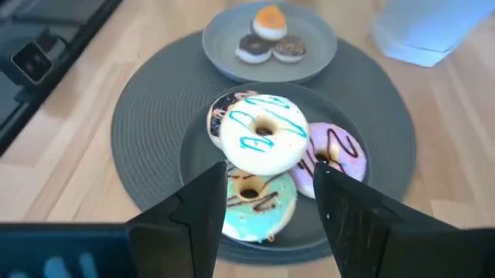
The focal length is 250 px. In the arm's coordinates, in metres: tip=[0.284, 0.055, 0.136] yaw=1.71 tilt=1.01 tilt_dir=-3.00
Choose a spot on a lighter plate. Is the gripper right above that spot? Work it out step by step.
Lighter plate: pixel (314, 56)
Spot straight below the gripper: (259, 257)
Gap right in the image ~ 0.087 m
Gap up in the image ~ 0.269 m
Image right, in the arm's axes = (cos(yaw), sin(yaw)) = (cos(1.71), sin(1.71)) = (-0.139, 0.990)
Image up, in the arm's axes = (-sin(yaw), cos(yaw)) = (-0.990, -0.139)
Move = gap right * image right + gap up * image up = 0.087 * (-0.139, 0.990) + 0.269 * (-0.990, -0.139) = (-0.278, 0.049) m
Goal = tip + move = (0.284, 0.055) + (-0.278, 0.049) = (0.006, 0.104) m
Distance to move = sqrt((-0.278)**2 + 0.049**2) = 0.282 m
Lined up (within 0.02 m)? 0.282 >= 0.02, so no
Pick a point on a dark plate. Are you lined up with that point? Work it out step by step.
Dark plate: pixel (196, 157)
Spot straight below the gripper: (259, 257)
Gap right in the image ~ -0.065 m
Gap up in the image ~ 0.095 m
Image right, in the arm's axes = (cos(yaw), sin(yaw)) = (cos(1.71), sin(1.71)) = (-0.139, 0.990)
Image up, in the arm's axes = (-sin(yaw), cos(yaw)) = (-0.990, -0.139)
Move = gap right * image right + gap up * image up = -0.065 * (-0.139, 0.990) + 0.095 * (-0.990, -0.139) = (-0.085, -0.078) m
Goal = tip + move = (0.284, 0.055) + (-0.085, -0.078) = (0.199, -0.023) m
Distance to move = sqrt((-0.085)**2 + (-0.078)**2) = 0.115 m
Lined up (within 0.02 m)? 0.115 >= 0.02, so no
